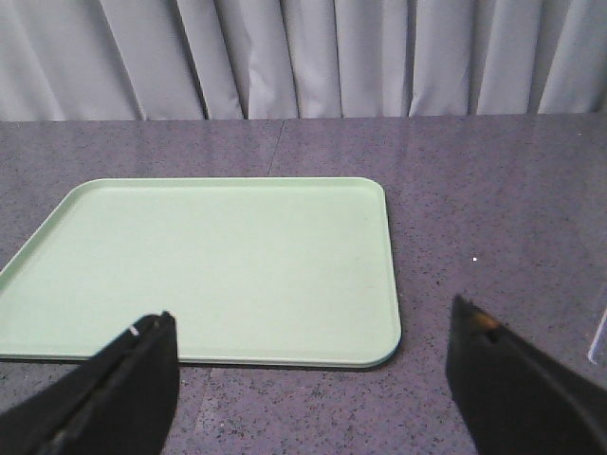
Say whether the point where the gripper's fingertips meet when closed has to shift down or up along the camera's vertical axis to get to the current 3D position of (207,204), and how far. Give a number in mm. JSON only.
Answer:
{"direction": "up", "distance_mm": 46}

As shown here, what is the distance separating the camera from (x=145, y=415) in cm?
9.7

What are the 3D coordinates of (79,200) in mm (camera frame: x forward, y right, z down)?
(562, -264, -19)

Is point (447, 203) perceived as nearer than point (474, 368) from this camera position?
No

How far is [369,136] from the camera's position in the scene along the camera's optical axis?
2.207 ft

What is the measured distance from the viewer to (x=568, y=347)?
0.36 m

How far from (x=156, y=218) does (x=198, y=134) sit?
0.22 metres

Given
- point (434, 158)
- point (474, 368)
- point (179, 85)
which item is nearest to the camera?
point (474, 368)

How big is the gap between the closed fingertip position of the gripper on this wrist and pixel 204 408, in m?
0.26

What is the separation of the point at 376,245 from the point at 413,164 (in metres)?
0.18

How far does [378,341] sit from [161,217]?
11.14 inches

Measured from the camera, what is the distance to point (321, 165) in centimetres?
61.1

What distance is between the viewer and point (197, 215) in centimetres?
52.0

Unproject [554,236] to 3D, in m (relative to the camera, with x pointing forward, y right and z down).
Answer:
(0.469, 0.253, 0.020)

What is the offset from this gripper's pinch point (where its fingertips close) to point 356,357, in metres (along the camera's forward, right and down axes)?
(0.242, 0.040, 0.076)

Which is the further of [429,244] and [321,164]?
[321,164]

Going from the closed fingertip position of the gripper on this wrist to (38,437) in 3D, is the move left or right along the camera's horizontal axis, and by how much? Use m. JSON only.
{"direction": "left", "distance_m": 0.040}

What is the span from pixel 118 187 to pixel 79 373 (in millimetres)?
532

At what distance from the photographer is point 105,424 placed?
8.0cm

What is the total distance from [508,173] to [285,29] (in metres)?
0.36

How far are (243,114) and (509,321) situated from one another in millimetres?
520

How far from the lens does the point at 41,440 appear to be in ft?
0.21

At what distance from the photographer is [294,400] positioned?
0.34 metres

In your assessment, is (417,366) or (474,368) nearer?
(474,368)

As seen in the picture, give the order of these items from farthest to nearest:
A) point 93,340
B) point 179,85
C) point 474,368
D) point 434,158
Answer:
point 179,85
point 434,158
point 93,340
point 474,368

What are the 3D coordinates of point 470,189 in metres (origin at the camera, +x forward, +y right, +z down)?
(0.547, 0.199, -0.032)

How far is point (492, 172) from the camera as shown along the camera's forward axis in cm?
57.4
